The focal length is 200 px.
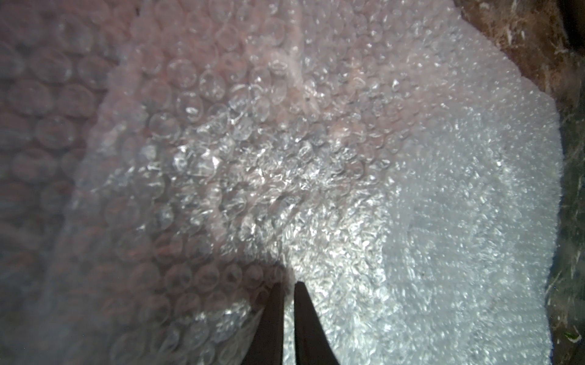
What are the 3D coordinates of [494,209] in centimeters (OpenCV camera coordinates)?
(18.3, 2.7, 18.2)

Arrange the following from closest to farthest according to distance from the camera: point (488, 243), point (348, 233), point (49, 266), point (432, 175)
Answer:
point (49, 266), point (348, 233), point (432, 175), point (488, 243)

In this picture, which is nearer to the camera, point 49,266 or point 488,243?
point 49,266

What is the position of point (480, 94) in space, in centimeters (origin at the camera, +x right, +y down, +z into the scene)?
(16.2, -6.5, 17.3)

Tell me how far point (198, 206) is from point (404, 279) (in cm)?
13.3

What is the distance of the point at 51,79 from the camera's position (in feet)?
0.213

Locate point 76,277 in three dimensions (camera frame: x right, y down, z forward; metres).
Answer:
(-0.069, 0.031, 0.067)

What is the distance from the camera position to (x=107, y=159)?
71mm

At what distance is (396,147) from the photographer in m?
0.131

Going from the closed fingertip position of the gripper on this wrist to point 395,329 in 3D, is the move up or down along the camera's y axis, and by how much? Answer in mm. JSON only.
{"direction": "down", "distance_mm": 40}

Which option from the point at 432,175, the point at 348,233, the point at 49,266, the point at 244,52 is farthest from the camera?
the point at 432,175

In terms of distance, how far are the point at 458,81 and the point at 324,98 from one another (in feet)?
0.421

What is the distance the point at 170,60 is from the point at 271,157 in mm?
53

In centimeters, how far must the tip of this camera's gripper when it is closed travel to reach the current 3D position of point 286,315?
1.2

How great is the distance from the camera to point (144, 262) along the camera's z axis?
2.95 inches

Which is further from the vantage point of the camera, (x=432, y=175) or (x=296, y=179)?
(x=432, y=175)

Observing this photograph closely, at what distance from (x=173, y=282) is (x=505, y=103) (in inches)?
11.41

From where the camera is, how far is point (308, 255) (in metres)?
0.104

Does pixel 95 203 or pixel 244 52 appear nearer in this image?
pixel 95 203

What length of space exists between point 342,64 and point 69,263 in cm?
13.9

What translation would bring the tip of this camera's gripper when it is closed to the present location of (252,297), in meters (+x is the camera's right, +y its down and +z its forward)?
(-0.016, 0.000, -0.004)

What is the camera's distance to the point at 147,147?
0.248 feet

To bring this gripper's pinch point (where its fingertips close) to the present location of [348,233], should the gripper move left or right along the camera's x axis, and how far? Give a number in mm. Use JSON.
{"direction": "right", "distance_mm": 34}

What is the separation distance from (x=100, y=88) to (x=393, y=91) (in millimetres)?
145

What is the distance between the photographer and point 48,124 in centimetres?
6.5

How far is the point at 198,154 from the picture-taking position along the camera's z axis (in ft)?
0.272

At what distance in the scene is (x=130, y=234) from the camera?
73mm
